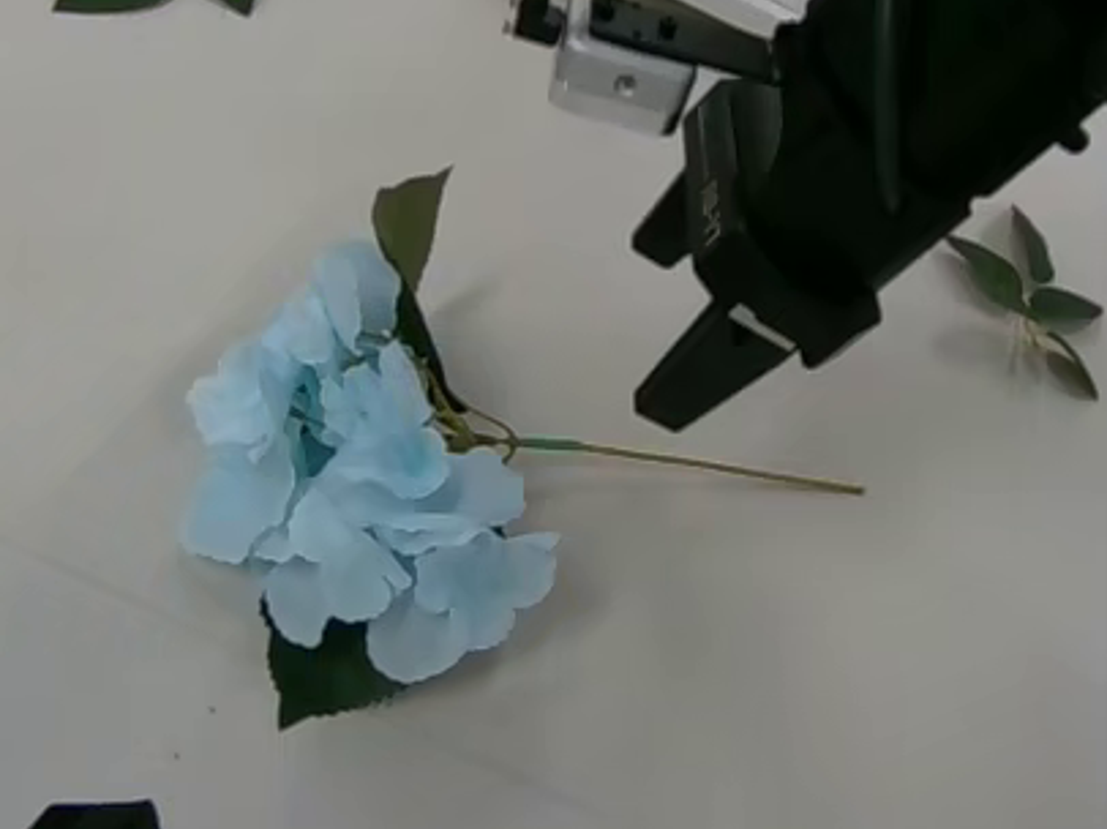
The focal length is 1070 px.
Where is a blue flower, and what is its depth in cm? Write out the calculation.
Location: (451, 604)
Endpoints: (365, 648), (555, 553)
Apparent span = √((555 - 365)² + (648 - 553)²) = 212 px
Physical span ≈ 7.4 cm
Distance = focal length × physical span / apparent span = 1070 × 7.4 / 212 = 37.3 cm
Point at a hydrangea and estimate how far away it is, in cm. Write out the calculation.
Location: (325, 456)
Endpoints: (249, 342), (446, 665)
Apparent span = √((446 - 249)² + (665 - 342)²) = 378 px
Physical span ≈ 13.9 cm
Distance = focal length × physical span / apparent span = 1070 × 13.9 / 378 = 39.3 cm
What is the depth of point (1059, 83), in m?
0.293
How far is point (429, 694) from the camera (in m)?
0.391
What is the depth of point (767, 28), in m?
0.705
